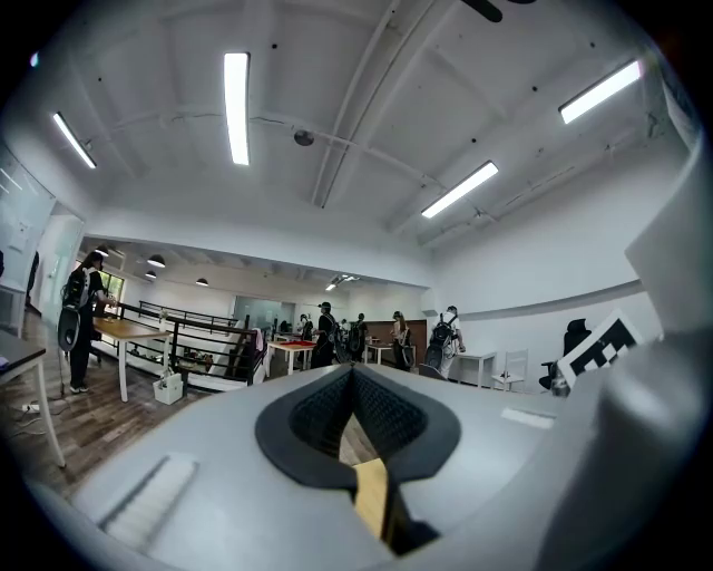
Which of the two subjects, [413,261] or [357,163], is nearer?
[357,163]

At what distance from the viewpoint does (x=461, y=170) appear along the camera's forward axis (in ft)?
7.10

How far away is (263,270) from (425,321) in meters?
5.40

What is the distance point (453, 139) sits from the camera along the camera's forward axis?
1721 millimetres

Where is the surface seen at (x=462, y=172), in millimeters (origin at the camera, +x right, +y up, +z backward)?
(1791, 1832, -2199)

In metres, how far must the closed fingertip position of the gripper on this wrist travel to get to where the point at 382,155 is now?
2.28

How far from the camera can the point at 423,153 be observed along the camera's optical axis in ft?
6.69

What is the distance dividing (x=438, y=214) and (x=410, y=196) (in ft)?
2.54

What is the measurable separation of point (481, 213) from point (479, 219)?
0.50m

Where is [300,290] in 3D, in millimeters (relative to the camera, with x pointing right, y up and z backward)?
(-1876, -257, -5663)

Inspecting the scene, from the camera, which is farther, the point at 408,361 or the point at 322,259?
the point at 408,361

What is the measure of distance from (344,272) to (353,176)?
173.4 centimetres

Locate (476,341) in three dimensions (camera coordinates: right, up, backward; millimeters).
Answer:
(2412, -1165, -2810)

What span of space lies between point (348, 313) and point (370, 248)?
3.20 m

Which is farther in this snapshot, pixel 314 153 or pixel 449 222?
pixel 449 222

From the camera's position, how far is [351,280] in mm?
5918

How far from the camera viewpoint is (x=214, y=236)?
2.35 metres

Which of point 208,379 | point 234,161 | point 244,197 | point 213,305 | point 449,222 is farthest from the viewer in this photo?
point 213,305

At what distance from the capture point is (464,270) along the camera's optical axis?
329.0 centimetres

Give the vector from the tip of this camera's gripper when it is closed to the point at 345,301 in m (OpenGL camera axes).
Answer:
(-0.317, -0.621, -5.947)

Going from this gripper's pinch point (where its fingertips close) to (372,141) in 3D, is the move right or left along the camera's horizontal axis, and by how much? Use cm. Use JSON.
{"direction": "right", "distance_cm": 25.1}

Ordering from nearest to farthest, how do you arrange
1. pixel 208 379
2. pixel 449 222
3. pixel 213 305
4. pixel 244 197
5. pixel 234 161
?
pixel 234 161
pixel 208 379
pixel 244 197
pixel 449 222
pixel 213 305

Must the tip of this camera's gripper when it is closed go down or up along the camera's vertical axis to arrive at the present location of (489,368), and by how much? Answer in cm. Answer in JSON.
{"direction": "down", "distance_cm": 153.9}

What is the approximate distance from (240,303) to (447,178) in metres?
6.59

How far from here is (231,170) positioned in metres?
2.33

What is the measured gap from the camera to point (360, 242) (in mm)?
3423

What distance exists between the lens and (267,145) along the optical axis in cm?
198.1
